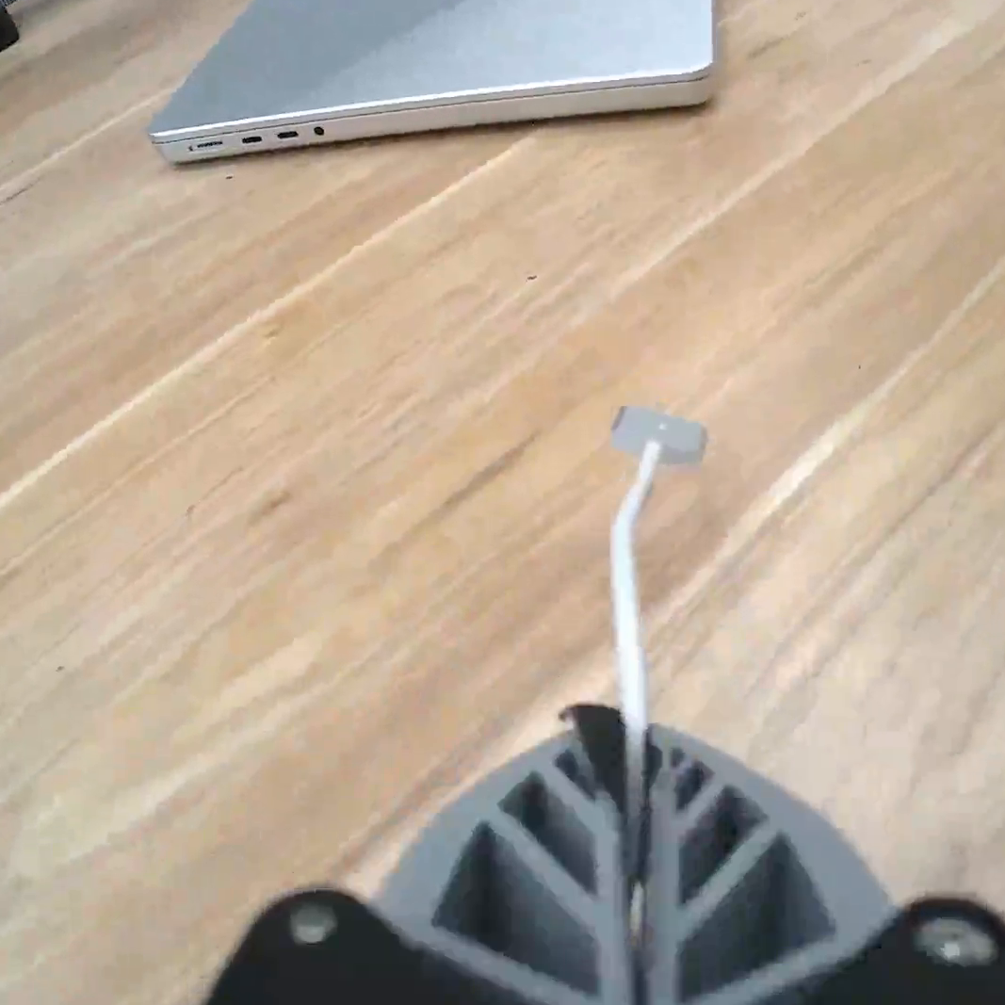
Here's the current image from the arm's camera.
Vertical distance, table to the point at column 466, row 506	0 mm
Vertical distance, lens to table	165 mm
